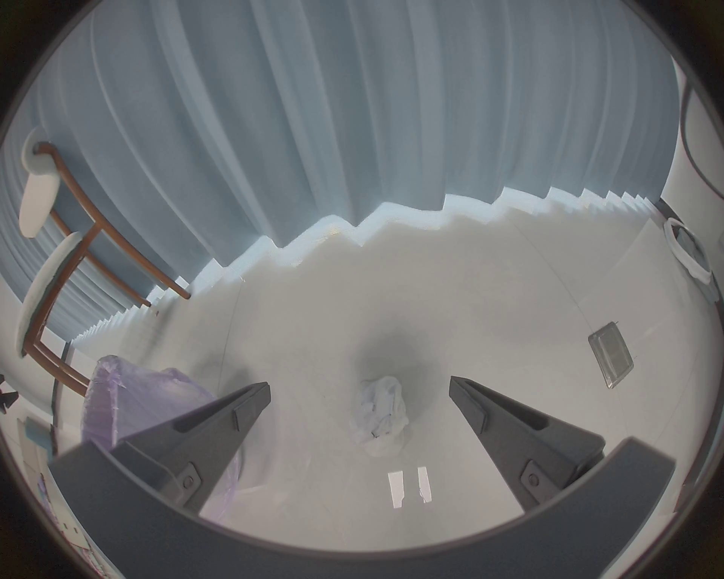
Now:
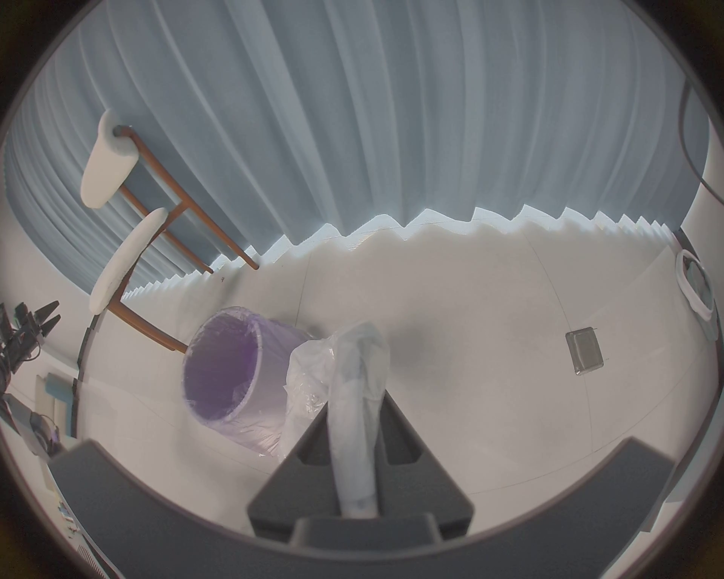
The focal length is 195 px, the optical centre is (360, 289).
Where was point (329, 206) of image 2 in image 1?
[257, 214]
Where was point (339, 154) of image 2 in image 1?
[258, 138]
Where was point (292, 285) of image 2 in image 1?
[221, 317]
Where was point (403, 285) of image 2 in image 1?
[358, 304]
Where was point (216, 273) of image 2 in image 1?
[154, 306]
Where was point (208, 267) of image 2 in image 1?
[145, 300]
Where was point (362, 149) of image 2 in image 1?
[291, 131]
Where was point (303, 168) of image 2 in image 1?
[223, 166]
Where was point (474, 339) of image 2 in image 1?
[472, 374]
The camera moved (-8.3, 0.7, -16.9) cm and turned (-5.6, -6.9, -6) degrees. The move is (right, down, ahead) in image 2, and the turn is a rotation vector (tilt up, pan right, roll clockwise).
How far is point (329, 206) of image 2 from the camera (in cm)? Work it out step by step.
Same point in image 1: (257, 214)
Lens distortion: too large to triangulate
Depth by eye ≈ 62.2 cm
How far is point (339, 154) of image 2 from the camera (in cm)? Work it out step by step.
Same point in image 1: (258, 138)
Lens distortion: too large to triangulate
Depth by eye ≈ 47.9 cm
